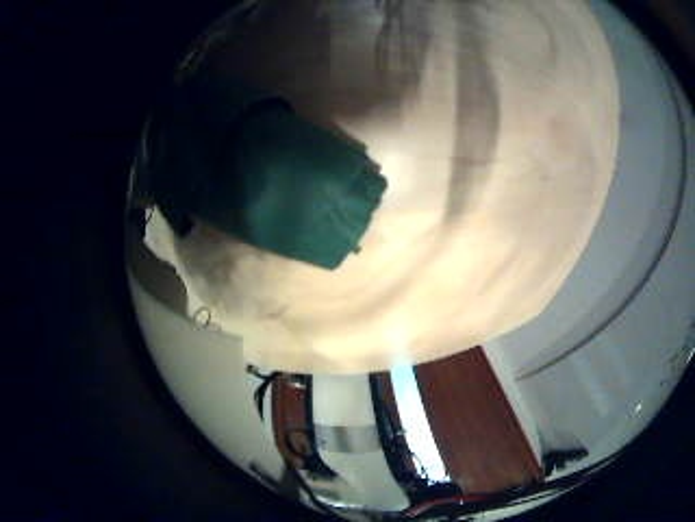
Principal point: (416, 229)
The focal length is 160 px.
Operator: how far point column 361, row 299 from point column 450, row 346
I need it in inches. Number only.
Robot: 6
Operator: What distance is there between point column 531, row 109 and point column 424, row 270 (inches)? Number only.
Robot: 3
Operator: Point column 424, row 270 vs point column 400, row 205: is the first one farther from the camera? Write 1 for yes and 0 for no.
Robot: 1
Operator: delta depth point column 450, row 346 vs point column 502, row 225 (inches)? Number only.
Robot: 3
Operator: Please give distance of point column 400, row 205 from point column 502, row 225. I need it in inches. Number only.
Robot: 2
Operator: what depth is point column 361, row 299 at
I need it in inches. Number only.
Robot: 3
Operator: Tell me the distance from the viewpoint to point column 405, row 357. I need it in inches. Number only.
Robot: 6
